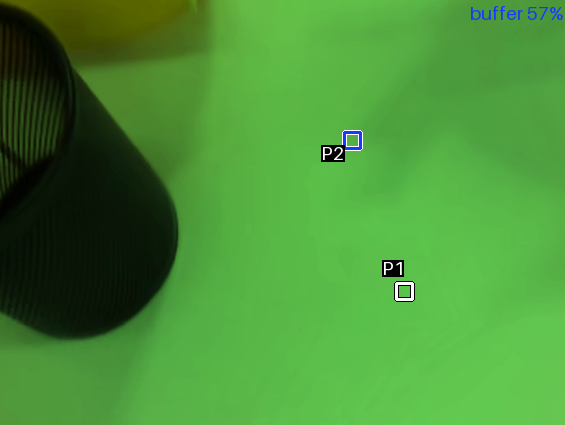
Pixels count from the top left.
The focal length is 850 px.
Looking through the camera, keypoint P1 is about 30.5 cm away.
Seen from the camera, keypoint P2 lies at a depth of 33.0 cm.
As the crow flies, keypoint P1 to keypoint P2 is 6.4 cm.
